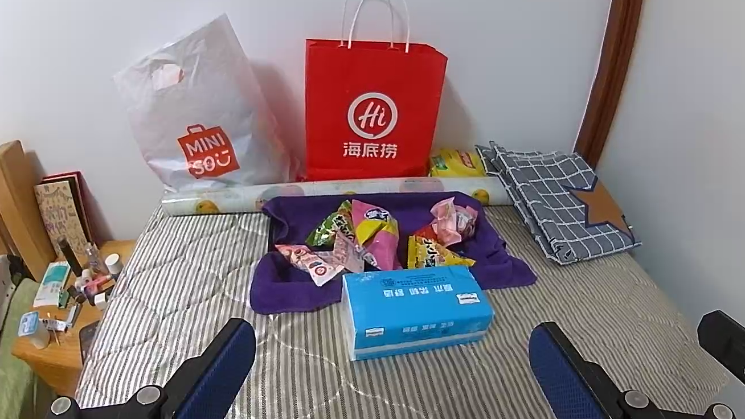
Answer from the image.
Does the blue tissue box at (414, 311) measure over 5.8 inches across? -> no
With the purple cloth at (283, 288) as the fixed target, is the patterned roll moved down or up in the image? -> down
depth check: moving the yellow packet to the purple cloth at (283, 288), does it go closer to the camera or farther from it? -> closer
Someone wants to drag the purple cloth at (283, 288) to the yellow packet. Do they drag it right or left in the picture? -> right
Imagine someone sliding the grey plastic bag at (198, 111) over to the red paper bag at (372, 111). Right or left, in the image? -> right
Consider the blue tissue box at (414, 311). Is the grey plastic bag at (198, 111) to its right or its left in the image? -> left
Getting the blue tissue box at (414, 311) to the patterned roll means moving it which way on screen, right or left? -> left
